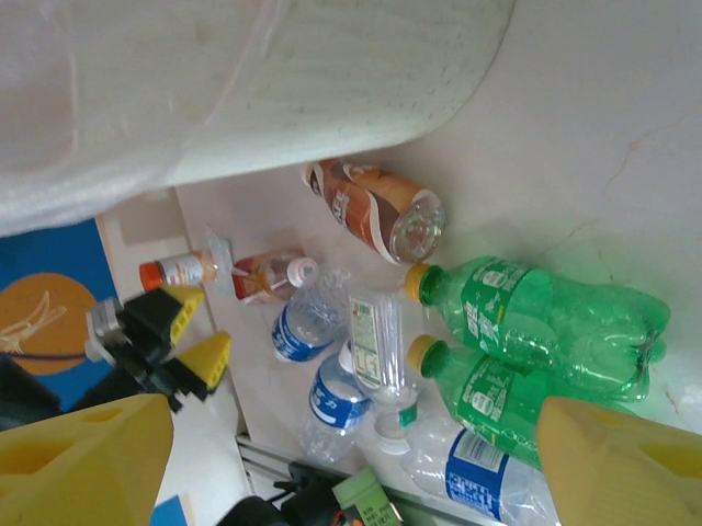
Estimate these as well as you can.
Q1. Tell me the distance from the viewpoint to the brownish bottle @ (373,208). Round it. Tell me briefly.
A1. Approximately 31 cm.

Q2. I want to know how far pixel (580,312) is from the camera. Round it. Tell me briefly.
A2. Close to 22 cm.

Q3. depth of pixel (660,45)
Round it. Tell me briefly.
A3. 21 cm, roughly.

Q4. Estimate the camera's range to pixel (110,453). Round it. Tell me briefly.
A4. Roughly 7 cm from the viewpoint.

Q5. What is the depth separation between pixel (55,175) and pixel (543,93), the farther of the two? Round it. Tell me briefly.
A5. Around 10 cm deeper.

